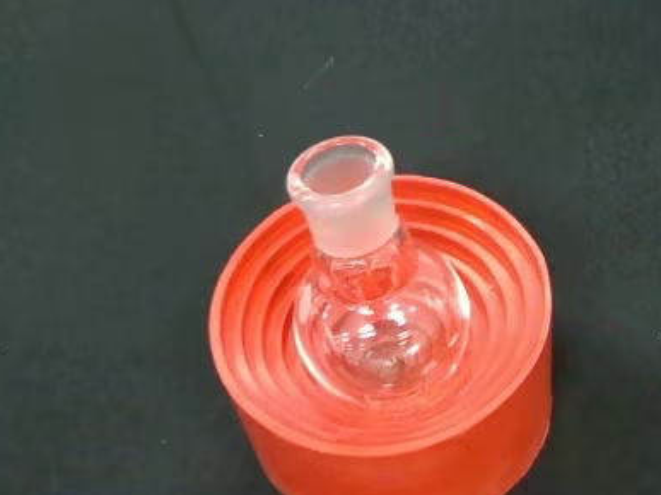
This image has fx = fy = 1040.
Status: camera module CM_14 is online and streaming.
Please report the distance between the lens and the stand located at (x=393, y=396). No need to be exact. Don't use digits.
Twenty-eight centimetres.
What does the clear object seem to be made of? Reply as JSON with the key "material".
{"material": "glass"}
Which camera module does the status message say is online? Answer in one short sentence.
The camera module online is CM_14.
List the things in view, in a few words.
Round-bottom flask, red ribbed stand, dark surface
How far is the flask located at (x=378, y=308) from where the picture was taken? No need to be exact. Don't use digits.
Twenty-eight centimetres.
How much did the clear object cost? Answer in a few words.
Can't tell from the photo.
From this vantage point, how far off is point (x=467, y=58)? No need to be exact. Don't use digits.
Forty-one centimetres.
